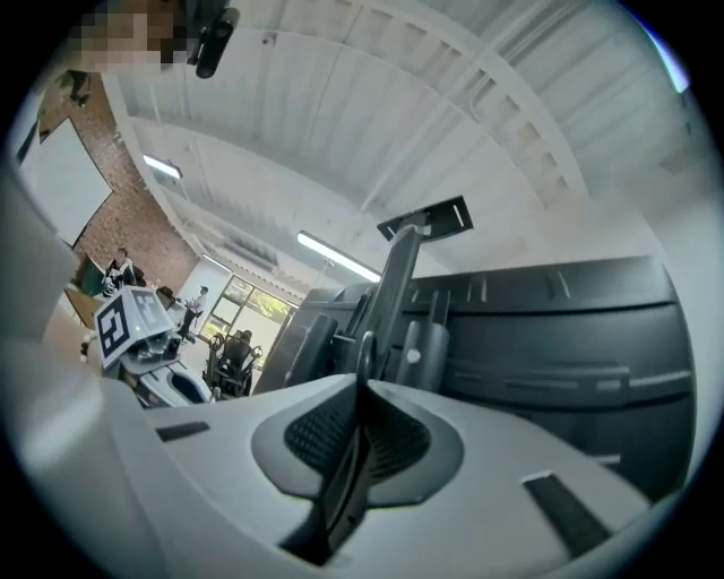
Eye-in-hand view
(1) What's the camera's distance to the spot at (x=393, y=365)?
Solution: The spot at (x=393, y=365) sits about 9.2 inches away.
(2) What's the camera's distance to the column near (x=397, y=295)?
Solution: The column near (x=397, y=295) sits about 11.6 inches away.
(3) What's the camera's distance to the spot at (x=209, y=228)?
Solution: The spot at (x=209, y=228) sits about 136.9 inches away.
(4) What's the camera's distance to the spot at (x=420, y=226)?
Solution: The spot at (x=420, y=226) sits about 14.2 inches away.
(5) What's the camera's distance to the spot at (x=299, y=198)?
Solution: The spot at (x=299, y=198) sits about 76.7 inches away.
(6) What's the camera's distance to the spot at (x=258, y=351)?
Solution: The spot at (x=258, y=351) sits about 88.9 inches away.
